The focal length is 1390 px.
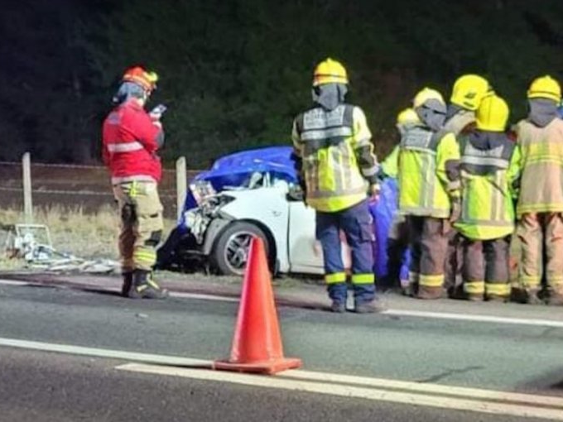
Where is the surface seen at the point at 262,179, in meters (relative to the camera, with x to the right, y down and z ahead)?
(-0.19, -0.31, 13.91)

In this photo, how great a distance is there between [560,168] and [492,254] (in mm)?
906

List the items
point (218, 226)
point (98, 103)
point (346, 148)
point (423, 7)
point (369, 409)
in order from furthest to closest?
point (98, 103)
point (423, 7)
point (218, 226)
point (346, 148)
point (369, 409)

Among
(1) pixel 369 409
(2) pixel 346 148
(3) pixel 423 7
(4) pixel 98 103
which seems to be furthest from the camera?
(4) pixel 98 103

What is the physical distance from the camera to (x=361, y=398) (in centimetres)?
753

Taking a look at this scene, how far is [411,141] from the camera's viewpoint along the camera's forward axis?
1172 cm

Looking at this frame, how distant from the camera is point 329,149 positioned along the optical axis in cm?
1045

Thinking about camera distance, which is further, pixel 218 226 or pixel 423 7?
pixel 423 7

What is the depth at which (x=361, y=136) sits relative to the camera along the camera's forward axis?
1039 centimetres

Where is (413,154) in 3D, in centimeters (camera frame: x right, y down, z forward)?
(111, -48, 1169)

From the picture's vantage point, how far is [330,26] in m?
37.7

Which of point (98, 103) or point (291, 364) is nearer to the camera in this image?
point (291, 364)

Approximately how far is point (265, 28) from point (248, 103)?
7.39 feet

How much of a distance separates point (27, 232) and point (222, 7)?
25268 mm

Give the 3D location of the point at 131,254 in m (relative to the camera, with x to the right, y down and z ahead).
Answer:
(-1.25, 0.36, 11.60)

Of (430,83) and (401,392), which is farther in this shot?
(430,83)

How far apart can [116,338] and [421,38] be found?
2762 cm

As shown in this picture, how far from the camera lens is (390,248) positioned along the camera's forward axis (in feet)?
41.3

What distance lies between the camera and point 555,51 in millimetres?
33657

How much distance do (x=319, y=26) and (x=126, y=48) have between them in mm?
8156

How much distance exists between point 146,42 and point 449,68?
11.1 m

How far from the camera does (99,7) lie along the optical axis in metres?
48.2

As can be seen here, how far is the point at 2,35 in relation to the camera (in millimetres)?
51858
